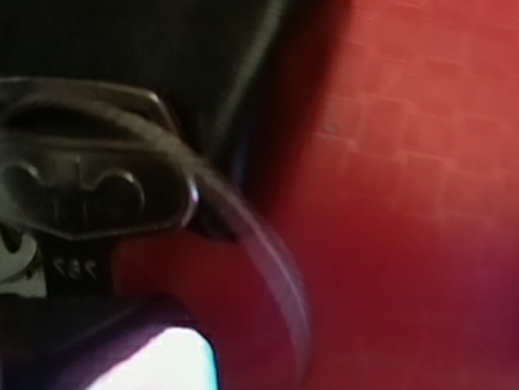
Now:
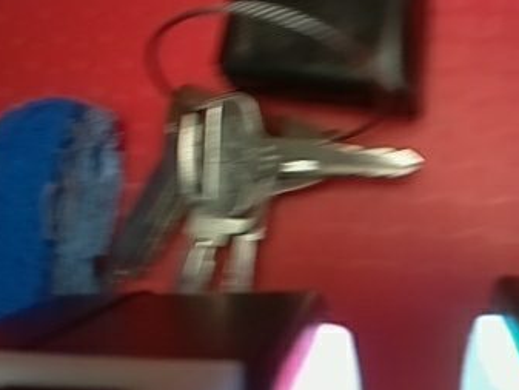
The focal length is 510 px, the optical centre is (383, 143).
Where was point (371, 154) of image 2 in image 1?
moved
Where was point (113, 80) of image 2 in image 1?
out of view
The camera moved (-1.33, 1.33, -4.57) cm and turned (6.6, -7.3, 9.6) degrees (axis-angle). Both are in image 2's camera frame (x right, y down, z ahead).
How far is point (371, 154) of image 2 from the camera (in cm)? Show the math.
In image 1: it moved, so can't triangulate
Depth ~ 12.6 cm
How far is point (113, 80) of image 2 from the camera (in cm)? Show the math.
In image 1: out of view, so can't triangulate
Depth ~ 14.3 cm
